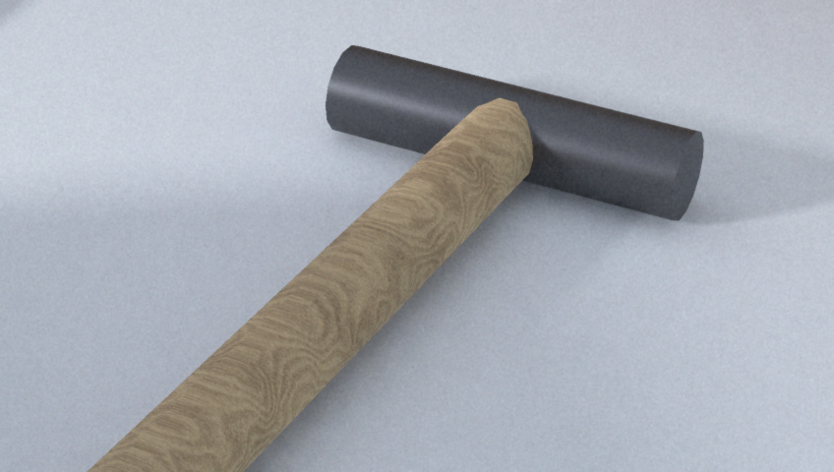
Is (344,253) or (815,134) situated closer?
(344,253)

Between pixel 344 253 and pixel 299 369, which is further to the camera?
pixel 344 253

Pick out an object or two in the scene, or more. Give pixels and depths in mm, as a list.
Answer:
- hammer (402, 239): 564 mm

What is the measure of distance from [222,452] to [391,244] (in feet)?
0.313

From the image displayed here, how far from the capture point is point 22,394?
53.5cm

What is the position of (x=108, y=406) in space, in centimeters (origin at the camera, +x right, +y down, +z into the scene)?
(-7.5, 4.2, 53.2)

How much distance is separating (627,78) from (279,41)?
115mm

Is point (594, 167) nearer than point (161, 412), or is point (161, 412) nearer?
point (161, 412)

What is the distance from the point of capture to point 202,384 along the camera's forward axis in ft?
1.630

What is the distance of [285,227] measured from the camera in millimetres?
613

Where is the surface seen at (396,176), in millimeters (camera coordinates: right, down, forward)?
(-6, -18, 643)

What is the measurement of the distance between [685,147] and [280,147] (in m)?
0.123

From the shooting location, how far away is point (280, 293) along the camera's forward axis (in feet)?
1.761

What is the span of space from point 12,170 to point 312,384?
6.16 inches

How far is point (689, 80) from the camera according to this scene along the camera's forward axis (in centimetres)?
71.1

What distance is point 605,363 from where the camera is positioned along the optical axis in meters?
0.560

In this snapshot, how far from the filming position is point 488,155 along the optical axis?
0.607 metres

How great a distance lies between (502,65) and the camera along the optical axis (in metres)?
0.713
